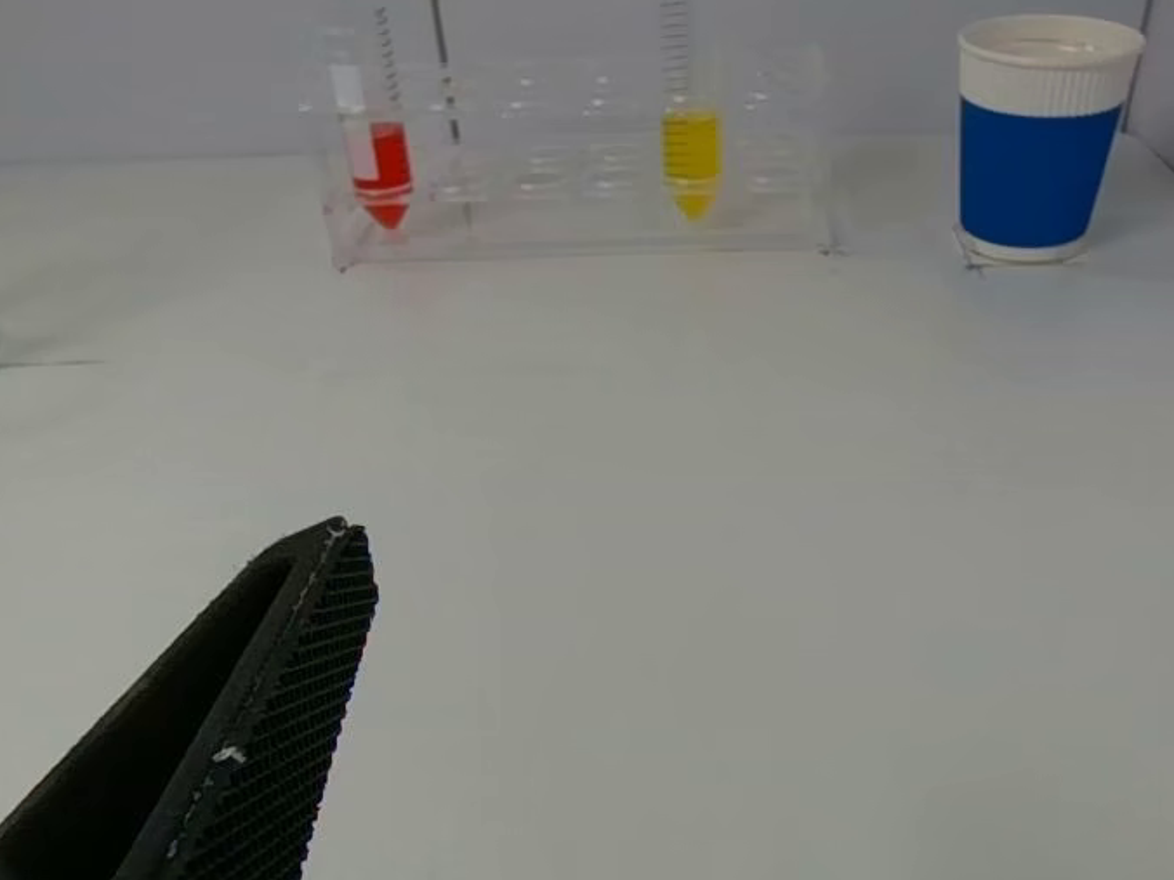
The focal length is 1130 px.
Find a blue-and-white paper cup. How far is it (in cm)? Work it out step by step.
Position in the image: (1046, 66)
Edges: (961, 138), (1112, 138)
Size in the image = 1112 - 961 = 151 px
Real size ~ 6.3 cm
Depth = focal length * real size / size in the image = 1130 * 6.3 / 151 = 47.1 cm
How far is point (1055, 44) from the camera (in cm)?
50.5
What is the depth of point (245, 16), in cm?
62.8
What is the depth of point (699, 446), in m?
0.405
